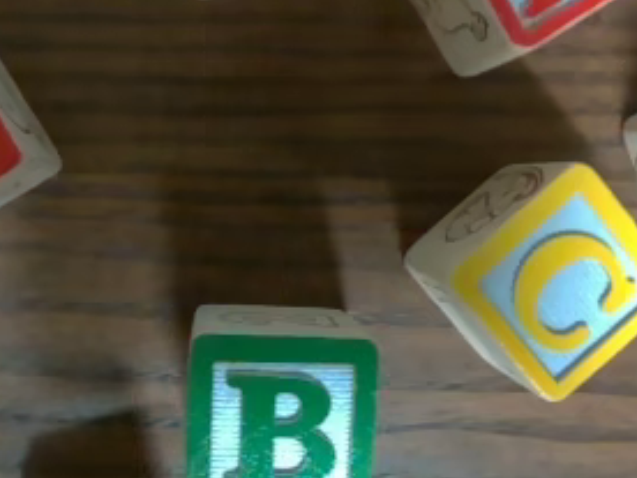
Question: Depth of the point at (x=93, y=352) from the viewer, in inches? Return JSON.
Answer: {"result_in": 5.6}

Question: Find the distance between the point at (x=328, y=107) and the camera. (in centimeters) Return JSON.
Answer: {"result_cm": 14.7}

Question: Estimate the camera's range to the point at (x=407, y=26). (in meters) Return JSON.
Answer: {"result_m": 0.148}

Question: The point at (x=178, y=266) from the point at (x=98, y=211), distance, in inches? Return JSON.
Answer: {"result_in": 0.7}

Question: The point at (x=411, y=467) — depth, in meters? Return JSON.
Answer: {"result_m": 0.154}

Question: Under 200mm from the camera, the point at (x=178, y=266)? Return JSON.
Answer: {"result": true}

